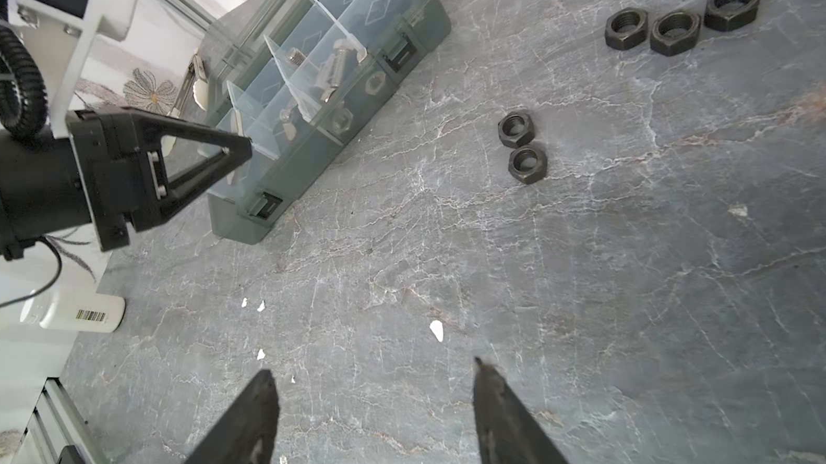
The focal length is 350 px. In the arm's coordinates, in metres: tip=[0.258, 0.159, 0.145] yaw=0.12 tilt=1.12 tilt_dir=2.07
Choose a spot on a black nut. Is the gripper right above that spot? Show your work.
Black nut: pixel (733, 1)
Where the gripper would land: (527, 396)
Gap right in the picture ≈ 0.151 m
Gap up in the picture ≈ 0.172 m
Picture right, in the arm's axes = (cos(yaw), sin(yaw)) = (cos(0.12), sin(0.12)) = (0.993, 0.120)
Picture up, in the arm's axes = (-sin(yaw), cos(yaw)) = (-0.120, 0.993)
Move = gap right × picture right + gap up × picture up = 0.151 × (0.993, 0.120) + 0.172 × (-0.120, 0.993) = (0.129, 0.189) m
Goal = tip + move = (0.258, 0.159) + (0.129, 0.189) = (0.387, 0.348) m
Length of the move = √(0.129² + 0.189²) = 0.229 m
Lined up (within 0.02 m)? 0.229 ≥ 0.02, so no
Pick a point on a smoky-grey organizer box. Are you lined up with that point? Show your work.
Smoky-grey organizer box: pixel (351, 19)
Where the gripper would land: (527, 396)
Gap right in the picture ≈ -0.079 m
Gap up in the picture ≈ 0.296 m
Picture right, in the arm's axes = (cos(yaw), sin(yaw)) = (cos(0.12), sin(0.12)) = (0.993, 0.120)
Picture up, in the arm's axes = (-sin(yaw), cos(yaw)) = (-0.120, 0.993)
Move = gap right × picture right + gap up × picture up = -0.079 × (0.993, 0.120) + 0.296 × (-0.120, 0.993) = (-0.114, 0.284) m
Goal = tip + move = (0.258, 0.159) + (-0.114, 0.284) = (0.144, 0.443) m
Length of the move = √((-0.114)² + 0.284²) = 0.306 m
Lined up (within 0.02 m)? 0.306 ≥ 0.02, so no
